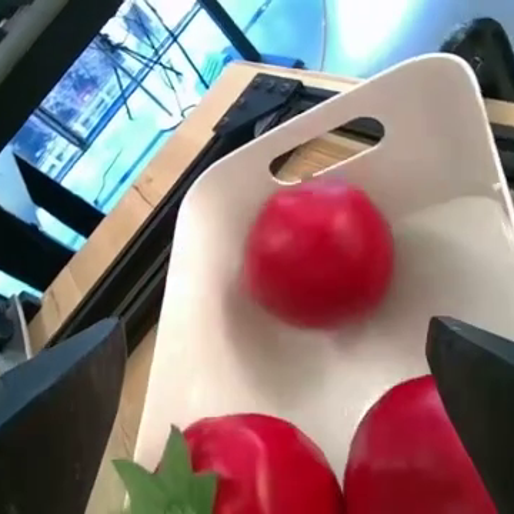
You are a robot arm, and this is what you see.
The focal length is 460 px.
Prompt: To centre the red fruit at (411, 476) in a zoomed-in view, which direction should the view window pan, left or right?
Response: Right.

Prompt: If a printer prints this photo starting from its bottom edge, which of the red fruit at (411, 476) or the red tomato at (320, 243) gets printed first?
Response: The red fruit.

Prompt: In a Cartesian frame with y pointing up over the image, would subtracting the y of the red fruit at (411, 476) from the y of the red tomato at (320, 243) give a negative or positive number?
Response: Positive.

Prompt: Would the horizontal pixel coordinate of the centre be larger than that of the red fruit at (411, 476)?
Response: No.

